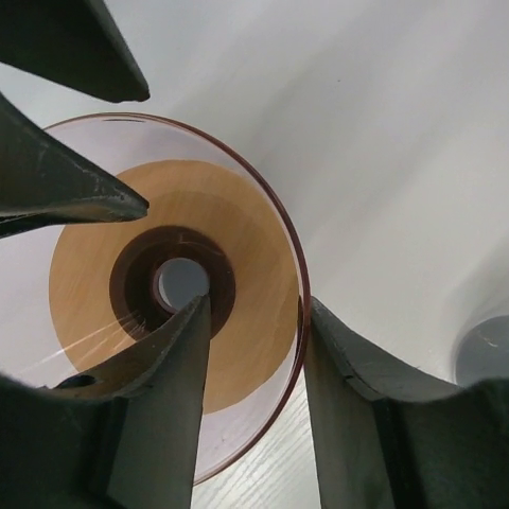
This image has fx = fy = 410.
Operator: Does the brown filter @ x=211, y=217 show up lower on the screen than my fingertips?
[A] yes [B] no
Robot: [B]
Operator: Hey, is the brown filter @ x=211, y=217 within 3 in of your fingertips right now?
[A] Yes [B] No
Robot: [A]
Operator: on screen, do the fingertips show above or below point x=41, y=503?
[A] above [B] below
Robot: [A]
